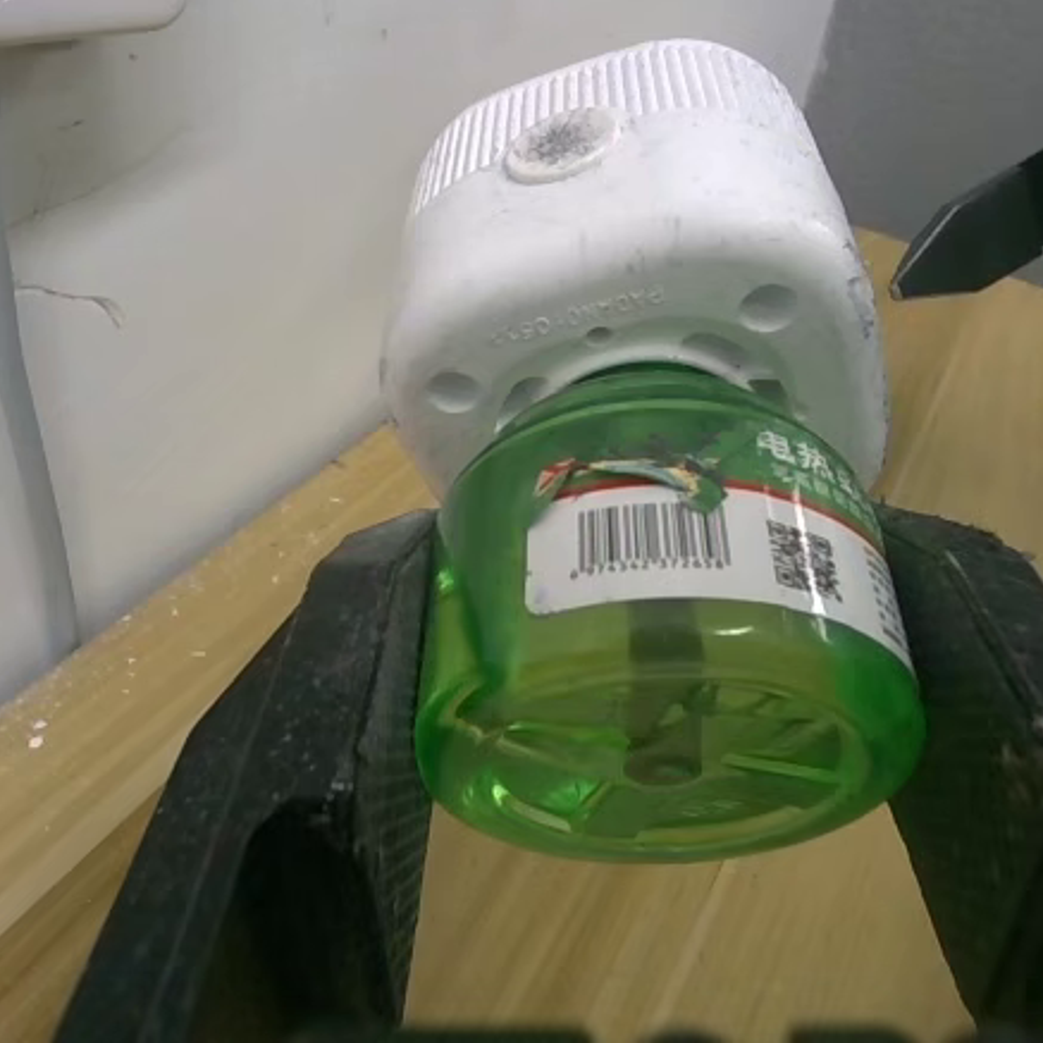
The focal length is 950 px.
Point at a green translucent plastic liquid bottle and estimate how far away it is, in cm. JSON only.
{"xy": [671, 674], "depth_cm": 6.3}
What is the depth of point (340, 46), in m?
0.278
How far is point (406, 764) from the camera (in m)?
0.073
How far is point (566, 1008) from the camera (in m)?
0.220
